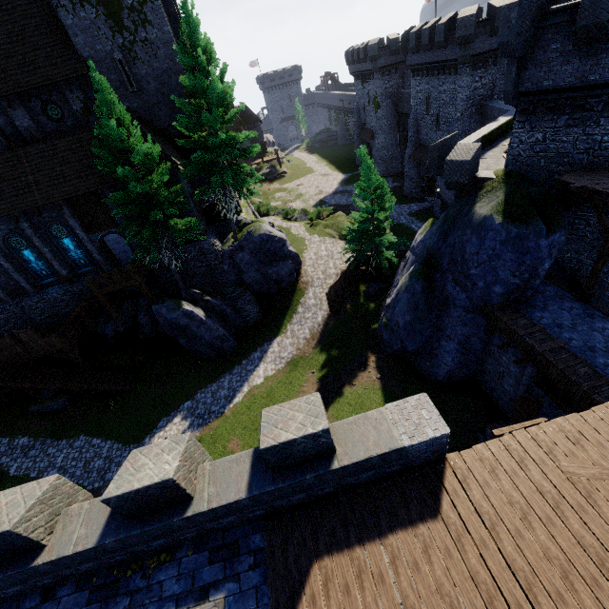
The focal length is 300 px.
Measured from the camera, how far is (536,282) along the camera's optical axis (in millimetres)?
14273

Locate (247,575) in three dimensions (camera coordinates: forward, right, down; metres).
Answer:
(5.82, -1.08, 5.17)

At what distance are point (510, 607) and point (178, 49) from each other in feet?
76.4

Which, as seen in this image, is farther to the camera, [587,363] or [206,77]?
[206,77]

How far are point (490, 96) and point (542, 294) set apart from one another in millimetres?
24091

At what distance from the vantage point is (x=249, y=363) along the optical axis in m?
24.2

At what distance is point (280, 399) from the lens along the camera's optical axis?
2092cm

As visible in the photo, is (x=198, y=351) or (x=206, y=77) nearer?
(x=206, y=77)

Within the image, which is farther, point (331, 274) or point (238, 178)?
point (331, 274)

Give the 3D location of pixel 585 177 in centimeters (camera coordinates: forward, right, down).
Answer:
(1279, 1181, -534)

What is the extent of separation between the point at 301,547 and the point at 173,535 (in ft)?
8.59

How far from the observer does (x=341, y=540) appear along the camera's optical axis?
590 centimetres

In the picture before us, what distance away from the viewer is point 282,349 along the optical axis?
2420 centimetres

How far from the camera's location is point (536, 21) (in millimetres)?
11875

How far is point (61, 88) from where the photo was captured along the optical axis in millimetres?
19922

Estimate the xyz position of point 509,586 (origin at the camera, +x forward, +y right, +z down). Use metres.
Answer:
(4.95, 3.33, 4.58)

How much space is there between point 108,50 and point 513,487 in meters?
29.0

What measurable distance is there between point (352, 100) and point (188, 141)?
5492 cm

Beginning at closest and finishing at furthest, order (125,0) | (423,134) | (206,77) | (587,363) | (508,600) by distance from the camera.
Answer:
1. (508,600)
2. (587,363)
3. (206,77)
4. (125,0)
5. (423,134)

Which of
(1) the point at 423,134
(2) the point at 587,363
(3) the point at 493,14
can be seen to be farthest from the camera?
(1) the point at 423,134

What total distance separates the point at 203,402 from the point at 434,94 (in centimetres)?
3711

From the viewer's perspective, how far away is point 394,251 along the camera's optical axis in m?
26.4

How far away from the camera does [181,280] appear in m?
25.3
